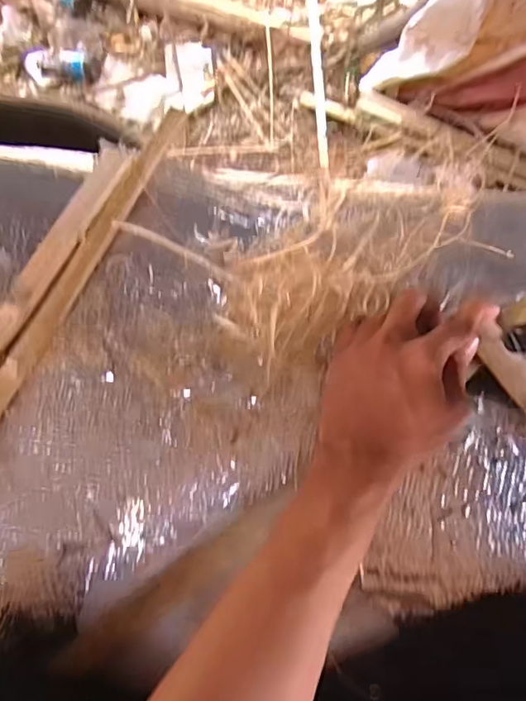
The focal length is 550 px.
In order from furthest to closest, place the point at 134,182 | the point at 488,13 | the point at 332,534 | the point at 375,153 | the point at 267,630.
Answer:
the point at 375,153 → the point at 488,13 → the point at 134,182 → the point at 332,534 → the point at 267,630

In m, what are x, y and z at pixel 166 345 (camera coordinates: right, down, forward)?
(-0.075, -0.004, 0.432)

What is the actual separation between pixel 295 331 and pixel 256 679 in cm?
23.0

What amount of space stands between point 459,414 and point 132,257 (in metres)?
0.278

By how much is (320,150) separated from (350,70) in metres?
0.203

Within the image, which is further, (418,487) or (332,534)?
(418,487)

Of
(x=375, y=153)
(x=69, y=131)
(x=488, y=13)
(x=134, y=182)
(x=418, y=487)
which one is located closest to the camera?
(x=418, y=487)

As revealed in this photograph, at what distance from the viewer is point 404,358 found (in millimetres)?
378

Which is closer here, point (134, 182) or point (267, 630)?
point (267, 630)

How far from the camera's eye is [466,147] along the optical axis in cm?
108.5

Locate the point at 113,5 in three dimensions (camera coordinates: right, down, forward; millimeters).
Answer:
(-334, -772, 1237)

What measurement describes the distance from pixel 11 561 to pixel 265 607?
0.221 m

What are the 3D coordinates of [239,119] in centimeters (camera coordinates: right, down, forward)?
(-5.1, -49.7, 118.7)

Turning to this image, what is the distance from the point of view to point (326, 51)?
114.3 centimetres

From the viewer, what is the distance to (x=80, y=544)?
1.343 ft

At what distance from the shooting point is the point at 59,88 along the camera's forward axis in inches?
49.34

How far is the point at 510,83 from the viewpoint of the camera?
1.000m

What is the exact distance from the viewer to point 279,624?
0.957 ft

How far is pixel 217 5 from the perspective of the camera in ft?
4.014

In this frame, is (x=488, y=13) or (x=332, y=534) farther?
(x=488, y=13)

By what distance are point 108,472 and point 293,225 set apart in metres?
0.247

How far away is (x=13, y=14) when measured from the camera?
4.161 ft

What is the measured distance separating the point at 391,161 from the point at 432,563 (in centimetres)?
88.2
